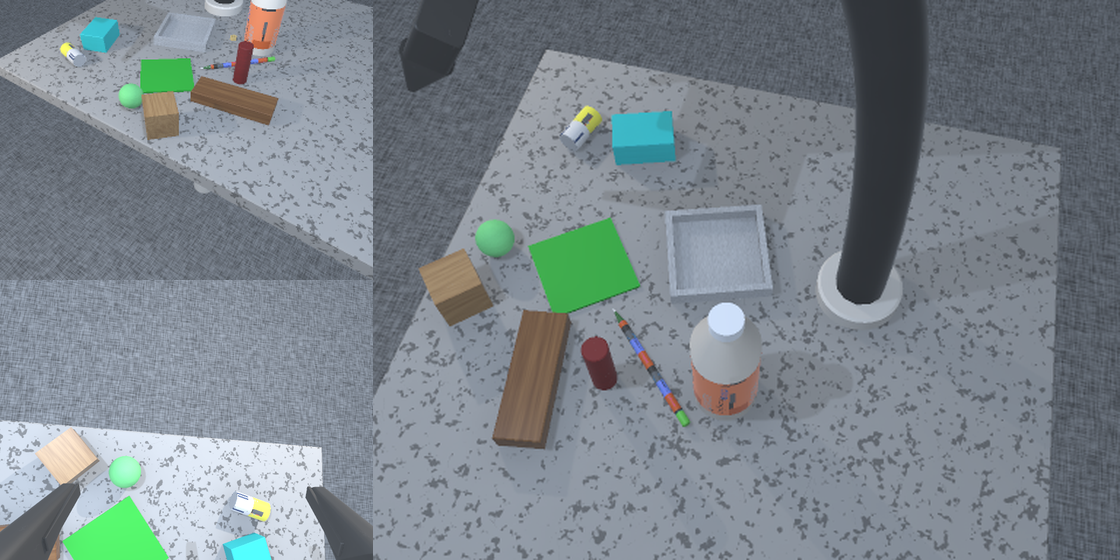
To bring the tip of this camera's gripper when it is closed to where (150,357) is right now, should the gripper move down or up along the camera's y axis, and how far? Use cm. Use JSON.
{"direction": "up", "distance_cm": 29.2}

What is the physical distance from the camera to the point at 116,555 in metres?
0.378

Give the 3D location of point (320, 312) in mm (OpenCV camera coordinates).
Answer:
(664, -529, 1500)

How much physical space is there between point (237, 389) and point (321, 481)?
90.1 centimetres

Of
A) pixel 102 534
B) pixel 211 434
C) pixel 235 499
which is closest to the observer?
pixel 102 534

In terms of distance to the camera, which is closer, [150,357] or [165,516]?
[165,516]

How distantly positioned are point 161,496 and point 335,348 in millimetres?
1393

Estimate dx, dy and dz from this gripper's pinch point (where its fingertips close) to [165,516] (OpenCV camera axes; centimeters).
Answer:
(-3.1, 9.9, 27.4)

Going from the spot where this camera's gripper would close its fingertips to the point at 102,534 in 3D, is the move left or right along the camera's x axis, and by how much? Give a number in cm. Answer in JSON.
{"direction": "left", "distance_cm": 10.8}

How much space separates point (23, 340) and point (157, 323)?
534 mm

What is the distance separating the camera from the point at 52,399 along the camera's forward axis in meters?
1.160

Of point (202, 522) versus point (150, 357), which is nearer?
point (202, 522)

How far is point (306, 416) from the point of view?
1.379 meters

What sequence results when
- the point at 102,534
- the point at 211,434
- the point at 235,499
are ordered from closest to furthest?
the point at 102,534 → the point at 235,499 → the point at 211,434

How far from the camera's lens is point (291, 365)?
1411mm

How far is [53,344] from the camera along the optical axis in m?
1.198

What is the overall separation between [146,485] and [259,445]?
0.173 metres

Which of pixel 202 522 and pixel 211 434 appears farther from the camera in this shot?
pixel 211 434

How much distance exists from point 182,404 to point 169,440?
848mm

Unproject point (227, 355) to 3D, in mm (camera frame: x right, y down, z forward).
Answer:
(183, -289, 1351)

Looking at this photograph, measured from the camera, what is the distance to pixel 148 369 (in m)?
1.261

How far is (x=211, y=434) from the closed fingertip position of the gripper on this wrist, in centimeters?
114.5

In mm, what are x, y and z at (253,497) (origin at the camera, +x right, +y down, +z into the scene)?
(95, 110, 432)

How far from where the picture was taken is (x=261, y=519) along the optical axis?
1.339ft

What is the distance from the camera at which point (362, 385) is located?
1.474 m

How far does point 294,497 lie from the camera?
0.445 meters

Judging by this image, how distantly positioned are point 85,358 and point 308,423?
100.3 centimetres
